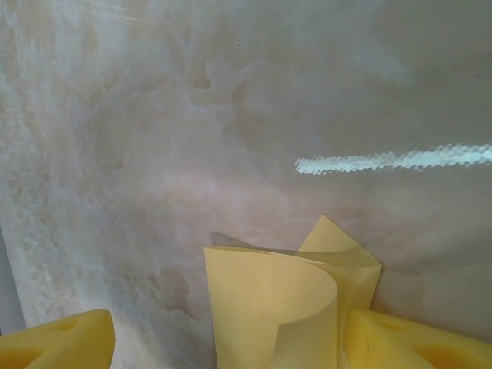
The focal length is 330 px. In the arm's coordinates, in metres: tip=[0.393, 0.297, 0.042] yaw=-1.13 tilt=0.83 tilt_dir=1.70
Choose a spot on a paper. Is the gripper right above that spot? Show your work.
Paper: at (279, 305)
Spot straight below the gripper: (289, 290)
Gap right in the image ~ -0.004 m
Gap up in the image ~ -0.008 m
Image right, in the arm's axes = (cos(yaw), sin(yaw)) = (cos(-1.13), sin(-1.13)) = (0.427, -0.904)
Image up, in the arm's axes = (-sin(yaw), cos(yaw)) = (0.904, 0.427)
Move = gap right * image right + gap up * image up = -0.004 * (0.427, -0.904) + (-0.008) * (0.904, 0.427) = (-0.009, 0.000) m
New position = tip + move = (0.393, 0.297) + (-0.009, 0.000) = (0.384, 0.297) m
Distance to move = sqrt((-0.009)**2 + 0.000**2) = 0.009 m
Lined up (within 0.02 m)? 0.009 < 0.02, so yes
